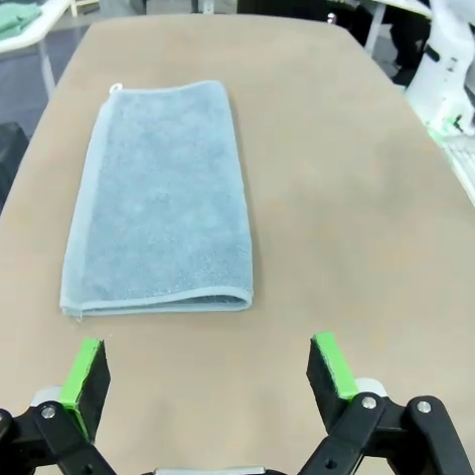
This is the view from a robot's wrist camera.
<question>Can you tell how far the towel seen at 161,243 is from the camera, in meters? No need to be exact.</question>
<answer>0.35 m</answer>
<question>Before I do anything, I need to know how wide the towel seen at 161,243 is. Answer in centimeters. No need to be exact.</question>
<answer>18 cm</answer>
